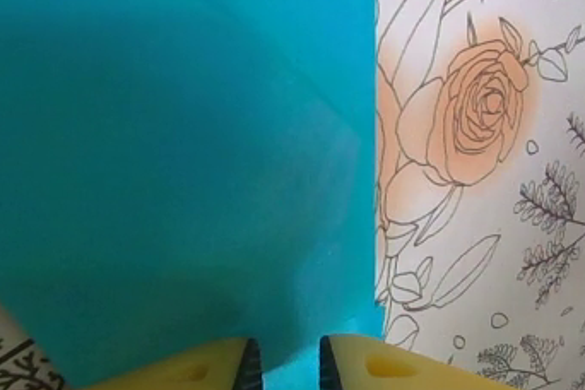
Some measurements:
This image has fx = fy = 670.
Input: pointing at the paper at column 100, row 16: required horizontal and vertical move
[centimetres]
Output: 2.0 centimeters to the left, 5.1 centimeters up
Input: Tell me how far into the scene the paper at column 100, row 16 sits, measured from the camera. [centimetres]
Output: 7.1 centimeters
